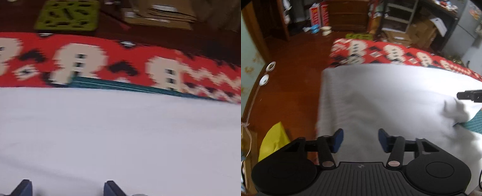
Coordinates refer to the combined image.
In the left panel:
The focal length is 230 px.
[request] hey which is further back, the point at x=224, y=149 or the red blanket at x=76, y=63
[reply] The red blanket at x=76, y=63
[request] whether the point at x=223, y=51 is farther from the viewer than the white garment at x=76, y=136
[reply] Yes
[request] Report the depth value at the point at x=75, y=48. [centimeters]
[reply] 33.7 centimeters
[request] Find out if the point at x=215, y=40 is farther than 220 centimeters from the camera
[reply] No
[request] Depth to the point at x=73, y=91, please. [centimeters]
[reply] 27.1 centimeters
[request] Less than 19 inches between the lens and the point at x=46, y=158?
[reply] Yes
